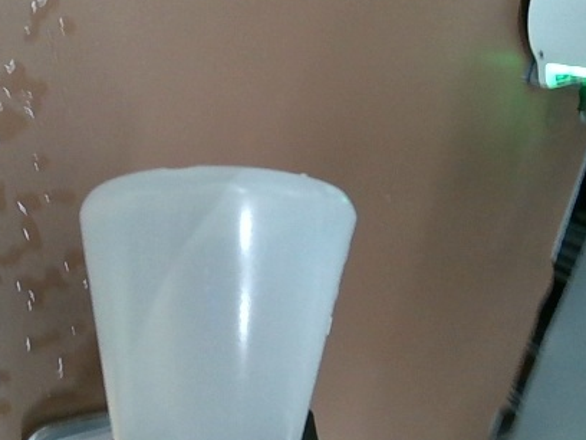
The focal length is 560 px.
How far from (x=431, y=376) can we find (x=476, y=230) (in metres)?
0.219

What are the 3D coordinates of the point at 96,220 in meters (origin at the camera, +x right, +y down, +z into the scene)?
(-0.044, 0.000, 0.121)

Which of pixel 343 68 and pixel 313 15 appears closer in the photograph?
pixel 313 15

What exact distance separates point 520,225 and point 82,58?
618mm

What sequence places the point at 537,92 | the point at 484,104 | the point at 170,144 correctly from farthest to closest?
the point at 537,92, the point at 484,104, the point at 170,144

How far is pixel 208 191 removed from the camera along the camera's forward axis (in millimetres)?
117

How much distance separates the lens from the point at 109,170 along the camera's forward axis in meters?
0.411

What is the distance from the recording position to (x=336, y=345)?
642 mm

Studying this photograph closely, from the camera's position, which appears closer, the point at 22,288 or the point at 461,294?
the point at 22,288

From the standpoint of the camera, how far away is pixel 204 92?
1.426 ft

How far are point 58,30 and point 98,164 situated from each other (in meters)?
0.096

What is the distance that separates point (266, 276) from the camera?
0.119 m

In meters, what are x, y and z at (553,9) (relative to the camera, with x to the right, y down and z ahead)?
(0.264, -0.214, 0.586)

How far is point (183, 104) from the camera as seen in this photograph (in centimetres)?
42.7

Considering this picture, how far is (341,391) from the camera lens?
0.678 meters

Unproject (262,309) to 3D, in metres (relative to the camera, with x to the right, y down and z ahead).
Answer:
(-0.007, 0.019, 0.119)

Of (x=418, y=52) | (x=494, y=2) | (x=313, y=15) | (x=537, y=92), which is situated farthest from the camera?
(x=537, y=92)

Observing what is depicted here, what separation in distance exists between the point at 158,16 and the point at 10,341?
0.269 metres

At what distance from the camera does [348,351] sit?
65.9 centimetres

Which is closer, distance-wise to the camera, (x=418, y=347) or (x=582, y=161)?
(x=418, y=347)

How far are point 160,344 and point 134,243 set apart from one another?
0.073 ft

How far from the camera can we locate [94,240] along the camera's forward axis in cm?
12.3
